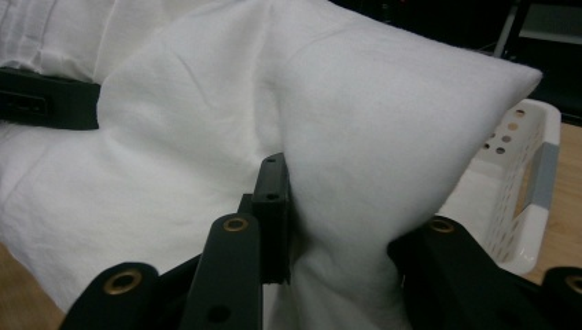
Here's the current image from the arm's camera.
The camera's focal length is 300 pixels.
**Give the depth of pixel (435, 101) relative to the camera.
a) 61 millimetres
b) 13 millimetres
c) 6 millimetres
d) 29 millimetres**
a)

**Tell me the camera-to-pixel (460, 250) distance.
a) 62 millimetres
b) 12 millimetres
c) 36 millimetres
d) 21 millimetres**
a)

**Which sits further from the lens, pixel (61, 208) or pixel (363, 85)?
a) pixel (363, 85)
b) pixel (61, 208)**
b)

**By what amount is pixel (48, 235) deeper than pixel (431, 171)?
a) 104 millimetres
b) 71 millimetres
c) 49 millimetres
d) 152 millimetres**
b)

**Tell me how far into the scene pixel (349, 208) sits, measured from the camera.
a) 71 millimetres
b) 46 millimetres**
a)

